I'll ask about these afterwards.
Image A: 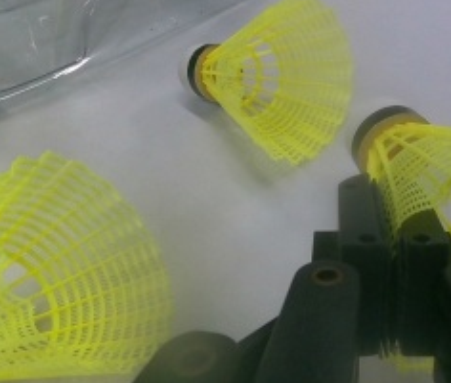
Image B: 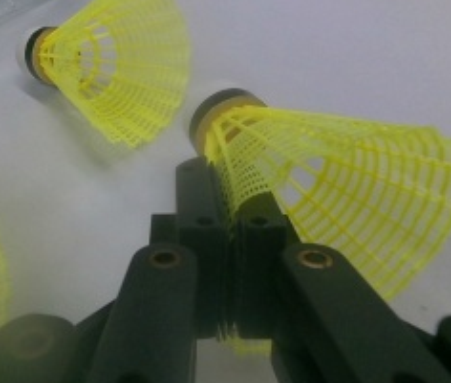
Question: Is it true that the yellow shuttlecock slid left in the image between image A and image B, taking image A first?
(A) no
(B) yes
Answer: (B) yes

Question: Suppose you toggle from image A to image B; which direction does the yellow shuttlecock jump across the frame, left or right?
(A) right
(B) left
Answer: (B) left

